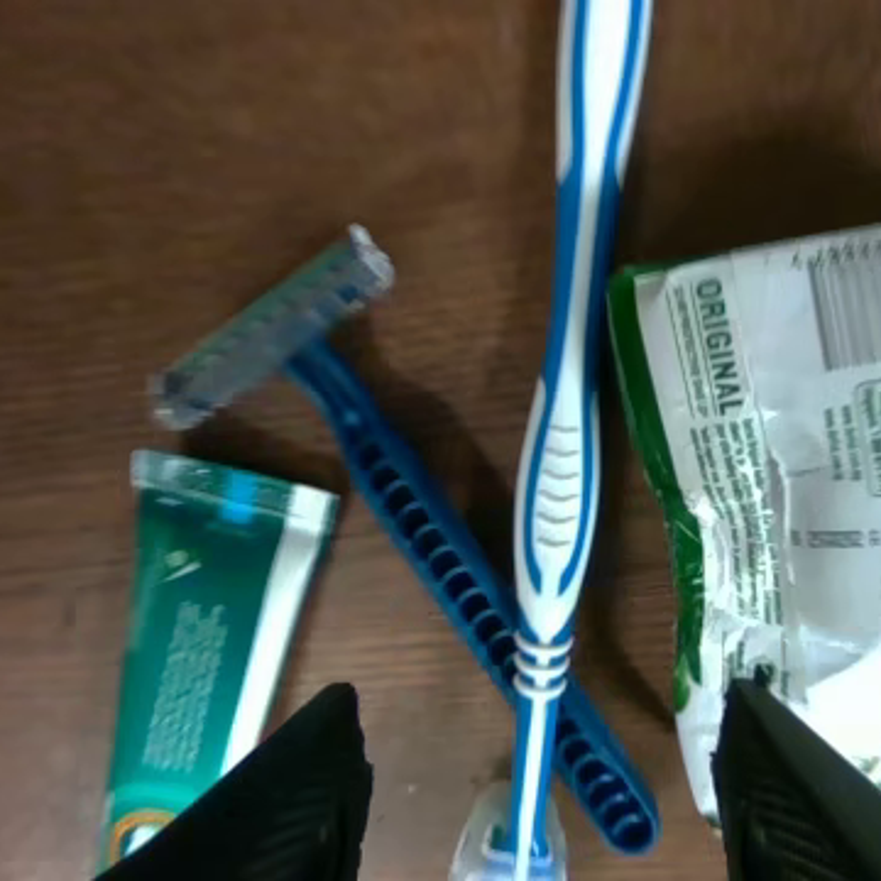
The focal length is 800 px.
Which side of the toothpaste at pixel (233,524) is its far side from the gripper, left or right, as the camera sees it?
left
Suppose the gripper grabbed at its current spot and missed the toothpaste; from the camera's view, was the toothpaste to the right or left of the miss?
left
